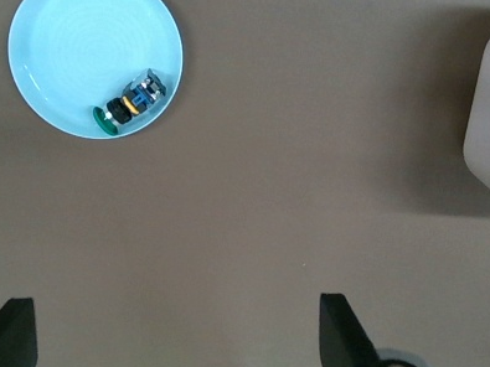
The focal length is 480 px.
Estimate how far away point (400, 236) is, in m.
0.610
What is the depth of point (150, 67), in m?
0.537
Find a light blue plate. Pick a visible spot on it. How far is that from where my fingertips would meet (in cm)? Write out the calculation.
Where the fingertips would meet: pixel (180, 303), depth: about 16.4 cm
Light blue plate: pixel (89, 29), depth: about 52.3 cm
Ahead = object depth - fingertip depth = 52.3 - 16.4 = 35.9 cm
Right of the fingertips: about -12.2 cm
Down from the fingertips: about -16.3 cm
Total distance = sqrt(ahead^2 + right^2 + down^2) = sqrt(35.9^2 + (-12.2)^2 + (-16.3)^2) = 41.3 cm
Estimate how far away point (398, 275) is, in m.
0.627
